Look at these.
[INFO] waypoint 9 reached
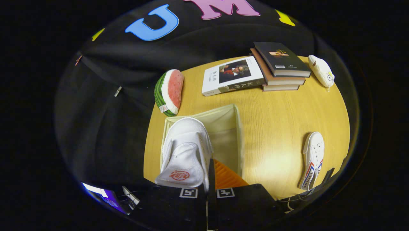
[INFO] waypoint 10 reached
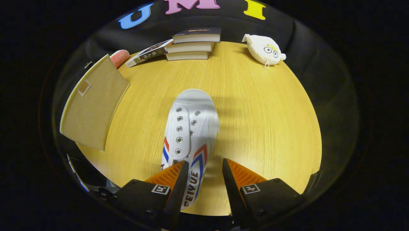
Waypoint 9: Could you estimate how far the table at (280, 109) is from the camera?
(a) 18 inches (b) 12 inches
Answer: (b) 12 inches
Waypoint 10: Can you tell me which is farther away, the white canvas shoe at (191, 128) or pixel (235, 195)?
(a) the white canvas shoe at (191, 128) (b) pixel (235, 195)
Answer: (a) the white canvas shoe at (191, 128)
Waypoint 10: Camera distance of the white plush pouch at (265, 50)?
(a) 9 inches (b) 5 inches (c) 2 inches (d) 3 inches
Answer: (a) 9 inches
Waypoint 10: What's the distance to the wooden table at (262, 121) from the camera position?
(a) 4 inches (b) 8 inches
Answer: (b) 8 inches
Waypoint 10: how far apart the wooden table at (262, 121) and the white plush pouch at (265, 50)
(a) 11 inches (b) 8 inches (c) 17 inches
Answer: (a) 11 inches
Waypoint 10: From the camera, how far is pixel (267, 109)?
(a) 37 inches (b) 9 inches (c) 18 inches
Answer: (b) 9 inches
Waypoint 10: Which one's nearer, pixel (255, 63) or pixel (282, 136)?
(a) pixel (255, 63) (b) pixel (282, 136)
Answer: (b) pixel (282, 136)
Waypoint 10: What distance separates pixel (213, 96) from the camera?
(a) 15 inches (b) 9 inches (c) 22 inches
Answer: (b) 9 inches
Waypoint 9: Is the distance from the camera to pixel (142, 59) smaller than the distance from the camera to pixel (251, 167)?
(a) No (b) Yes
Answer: (a) No
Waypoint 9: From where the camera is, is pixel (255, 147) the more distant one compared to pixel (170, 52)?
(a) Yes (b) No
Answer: (b) No
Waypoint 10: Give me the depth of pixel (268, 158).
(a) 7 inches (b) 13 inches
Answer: (a) 7 inches
